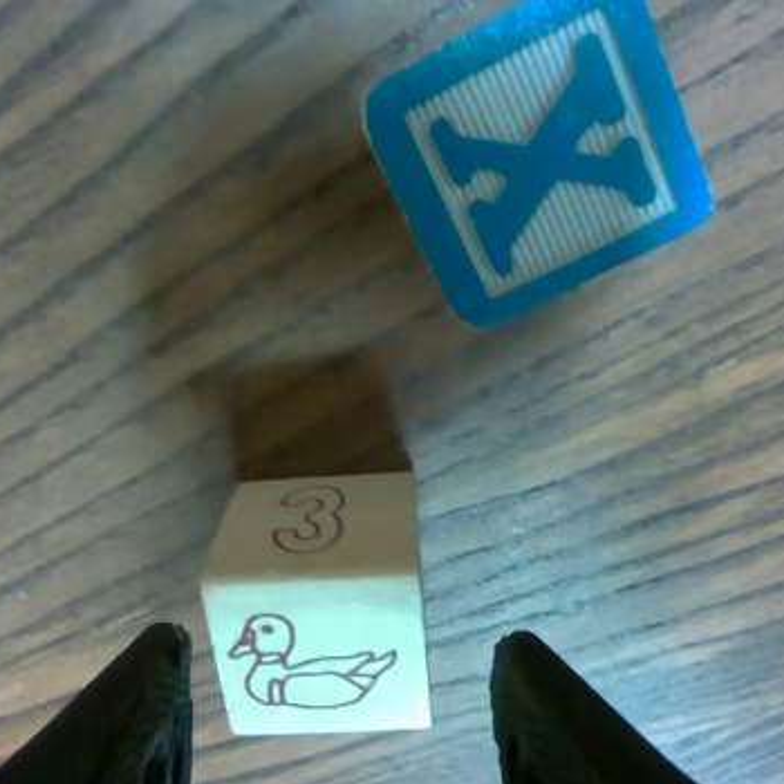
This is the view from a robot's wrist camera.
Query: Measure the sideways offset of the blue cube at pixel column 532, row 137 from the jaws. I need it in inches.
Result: right 0.7 in
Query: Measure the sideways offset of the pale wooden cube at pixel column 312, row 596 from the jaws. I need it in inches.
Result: left 0.3 in
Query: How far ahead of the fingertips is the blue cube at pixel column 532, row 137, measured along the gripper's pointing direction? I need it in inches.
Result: ~0.3 in
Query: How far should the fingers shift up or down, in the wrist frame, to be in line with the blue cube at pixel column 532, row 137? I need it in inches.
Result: up 2.5 in
